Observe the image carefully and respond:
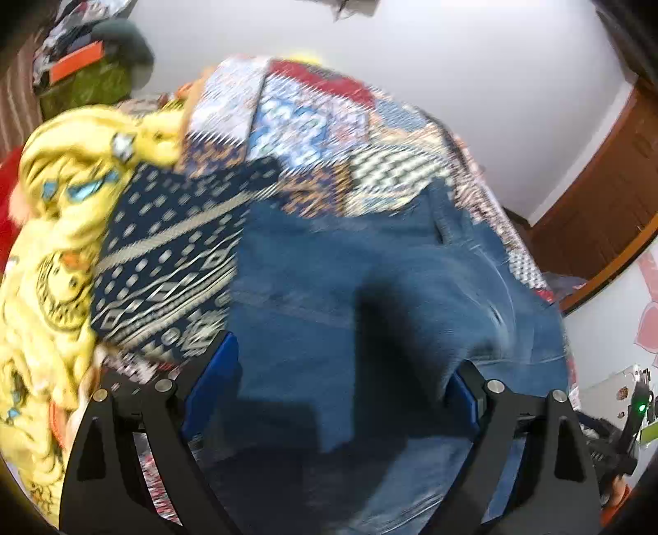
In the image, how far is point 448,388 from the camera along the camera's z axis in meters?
0.08

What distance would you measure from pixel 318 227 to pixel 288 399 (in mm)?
159

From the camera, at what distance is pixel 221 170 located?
31.7cm

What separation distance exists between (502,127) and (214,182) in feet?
5.49

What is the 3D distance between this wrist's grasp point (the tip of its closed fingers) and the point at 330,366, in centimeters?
5.3

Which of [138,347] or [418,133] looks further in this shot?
[418,133]

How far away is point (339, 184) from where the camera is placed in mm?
354

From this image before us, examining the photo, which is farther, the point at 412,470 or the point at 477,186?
the point at 477,186

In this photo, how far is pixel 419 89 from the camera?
103.5cm

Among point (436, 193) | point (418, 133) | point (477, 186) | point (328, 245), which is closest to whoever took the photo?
point (328, 245)

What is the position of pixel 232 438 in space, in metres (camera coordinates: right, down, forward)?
(-0.063, 0.114, 0.128)

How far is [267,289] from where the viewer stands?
18.1 centimetres

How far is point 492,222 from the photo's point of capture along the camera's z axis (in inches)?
18.55

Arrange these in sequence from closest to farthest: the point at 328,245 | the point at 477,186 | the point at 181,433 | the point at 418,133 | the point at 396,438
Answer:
1. the point at 181,433
2. the point at 396,438
3. the point at 328,245
4. the point at 418,133
5. the point at 477,186

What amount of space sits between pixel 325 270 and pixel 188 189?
0.20 m

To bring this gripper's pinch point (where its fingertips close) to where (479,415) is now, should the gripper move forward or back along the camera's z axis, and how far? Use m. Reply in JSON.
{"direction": "back", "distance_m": 0.071}

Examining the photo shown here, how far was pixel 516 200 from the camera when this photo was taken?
5.292 feet

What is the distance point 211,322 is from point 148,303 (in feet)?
0.21

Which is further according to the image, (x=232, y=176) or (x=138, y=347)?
(x=232, y=176)

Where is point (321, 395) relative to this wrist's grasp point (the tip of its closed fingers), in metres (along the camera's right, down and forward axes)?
(-0.005, 0.055, 0.026)

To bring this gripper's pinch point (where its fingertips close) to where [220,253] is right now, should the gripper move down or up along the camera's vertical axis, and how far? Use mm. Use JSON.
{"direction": "up", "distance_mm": 46}

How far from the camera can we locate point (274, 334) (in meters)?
0.17

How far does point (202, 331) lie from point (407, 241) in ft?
0.72

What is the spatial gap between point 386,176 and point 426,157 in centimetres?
11.2

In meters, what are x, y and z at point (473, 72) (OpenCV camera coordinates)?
(0.768, -1.028, 0.878)

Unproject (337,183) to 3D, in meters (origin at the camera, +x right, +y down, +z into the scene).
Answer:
(0.011, -0.120, 0.356)

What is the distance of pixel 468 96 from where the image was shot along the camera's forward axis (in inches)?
39.84
